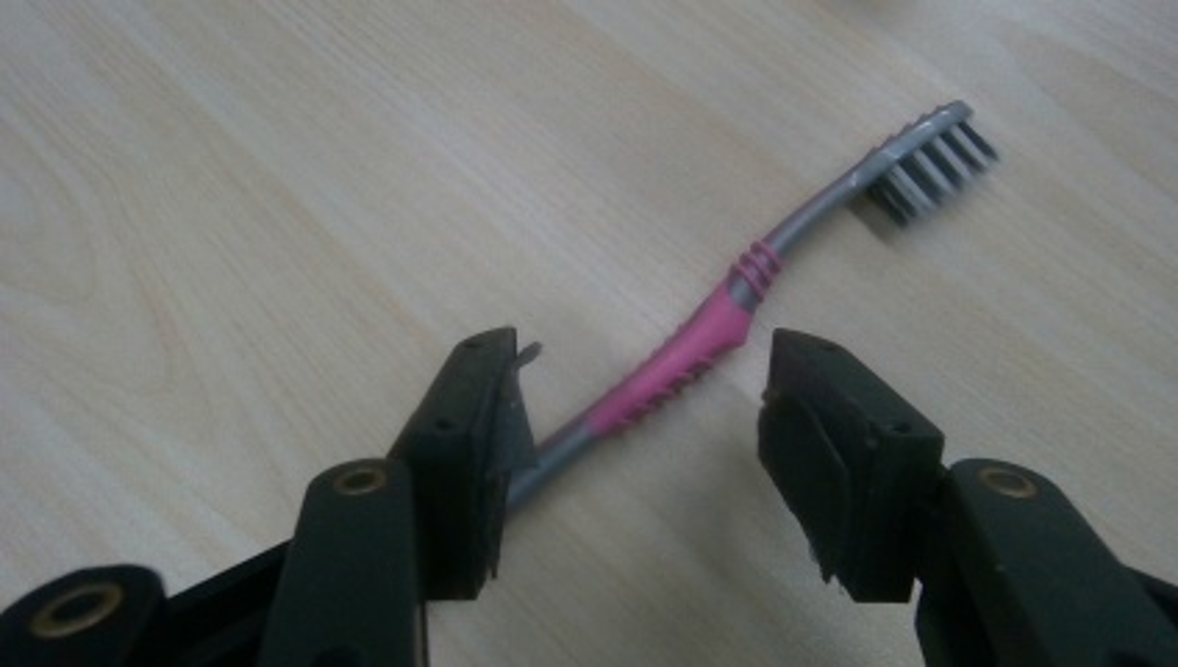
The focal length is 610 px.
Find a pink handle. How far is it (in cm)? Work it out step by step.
Location: (712, 332)
Edges: (604, 435), (739, 307)
Span in pixels = sqrt((739 - 604)**2 + (435 - 307)**2) = 186 px
Real span ~ 3.8 cm
Depth = focal length * real span / span in pixels = 610 * 3.8 / 186 = 12.5 cm
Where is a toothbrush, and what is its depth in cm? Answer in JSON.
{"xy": [926, 162], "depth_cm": 13.2}
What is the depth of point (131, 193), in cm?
14.4
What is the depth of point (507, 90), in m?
0.148
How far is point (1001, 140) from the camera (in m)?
0.139
